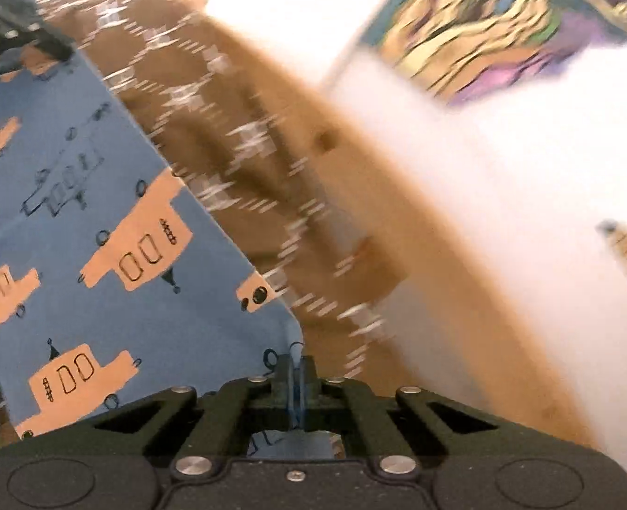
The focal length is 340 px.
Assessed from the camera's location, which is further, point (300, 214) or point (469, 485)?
point (300, 214)

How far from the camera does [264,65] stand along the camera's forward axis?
0.323 metres

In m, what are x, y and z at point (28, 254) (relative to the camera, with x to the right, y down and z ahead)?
(-0.157, -0.004, 0.145)

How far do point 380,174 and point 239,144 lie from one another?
11.8cm

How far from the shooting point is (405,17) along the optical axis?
29.0 cm

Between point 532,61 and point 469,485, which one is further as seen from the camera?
point 532,61

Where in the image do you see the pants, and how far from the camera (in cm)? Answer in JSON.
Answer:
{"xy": [74, 240], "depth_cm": 15.3}

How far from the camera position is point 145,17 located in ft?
0.910

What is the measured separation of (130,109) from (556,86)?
366 millimetres

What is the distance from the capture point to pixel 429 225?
252 millimetres

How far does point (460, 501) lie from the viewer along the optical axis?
4.0 centimetres

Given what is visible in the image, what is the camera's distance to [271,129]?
28.9cm

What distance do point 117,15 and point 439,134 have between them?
35.6 centimetres

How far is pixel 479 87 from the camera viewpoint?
0.860ft

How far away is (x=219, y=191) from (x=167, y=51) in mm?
166

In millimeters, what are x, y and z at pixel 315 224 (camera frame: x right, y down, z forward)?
(2, -24, 272)

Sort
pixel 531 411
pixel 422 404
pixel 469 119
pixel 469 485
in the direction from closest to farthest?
1. pixel 469 485
2. pixel 422 404
3. pixel 531 411
4. pixel 469 119

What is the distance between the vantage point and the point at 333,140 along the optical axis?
0.969 ft
